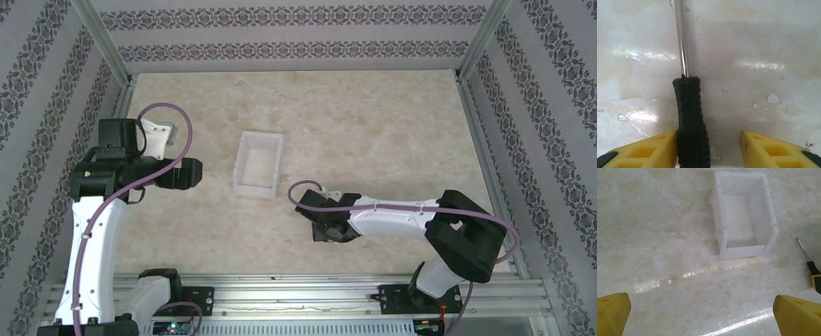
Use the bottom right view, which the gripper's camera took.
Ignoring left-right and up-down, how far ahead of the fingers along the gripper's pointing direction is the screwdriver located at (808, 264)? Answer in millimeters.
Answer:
roughly 254mm
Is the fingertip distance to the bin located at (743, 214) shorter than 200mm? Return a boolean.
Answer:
false
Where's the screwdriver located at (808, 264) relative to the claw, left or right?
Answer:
right
